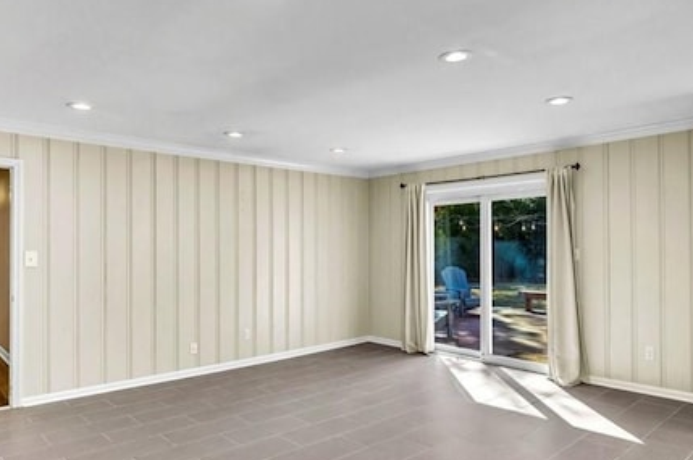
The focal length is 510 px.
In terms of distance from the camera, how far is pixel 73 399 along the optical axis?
15.3 feet

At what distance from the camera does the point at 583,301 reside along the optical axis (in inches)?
202

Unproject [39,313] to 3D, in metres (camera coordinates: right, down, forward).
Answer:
(-2.76, 0.76, 4.60)

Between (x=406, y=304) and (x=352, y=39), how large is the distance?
454 centimetres

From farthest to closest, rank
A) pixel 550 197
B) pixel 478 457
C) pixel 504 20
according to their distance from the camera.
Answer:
pixel 550 197 → pixel 478 457 → pixel 504 20

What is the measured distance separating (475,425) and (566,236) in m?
2.28

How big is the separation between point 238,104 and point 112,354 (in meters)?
2.82

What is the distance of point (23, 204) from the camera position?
4554 millimetres

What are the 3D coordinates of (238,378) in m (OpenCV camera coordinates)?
(-1.16, 1.60, 5.43)

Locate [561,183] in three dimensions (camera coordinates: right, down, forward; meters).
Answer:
(2.21, -0.48, 5.20)

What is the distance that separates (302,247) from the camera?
22.0 ft

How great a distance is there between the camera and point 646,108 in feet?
13.5

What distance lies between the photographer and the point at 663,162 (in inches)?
181

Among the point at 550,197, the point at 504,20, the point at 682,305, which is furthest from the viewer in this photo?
the point at 550,197

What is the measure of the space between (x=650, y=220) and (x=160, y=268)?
4.86 meters

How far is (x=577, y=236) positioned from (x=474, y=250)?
1401mm

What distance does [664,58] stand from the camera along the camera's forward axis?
9.87 ft

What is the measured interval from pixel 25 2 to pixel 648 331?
5244 millimetres

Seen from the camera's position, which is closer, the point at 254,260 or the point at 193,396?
the point at 193,396

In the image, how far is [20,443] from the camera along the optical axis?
3.63 meters

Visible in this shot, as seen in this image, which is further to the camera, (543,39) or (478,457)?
(478,457)

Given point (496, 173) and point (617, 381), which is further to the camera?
point (496, 173)

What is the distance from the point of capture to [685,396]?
440cm
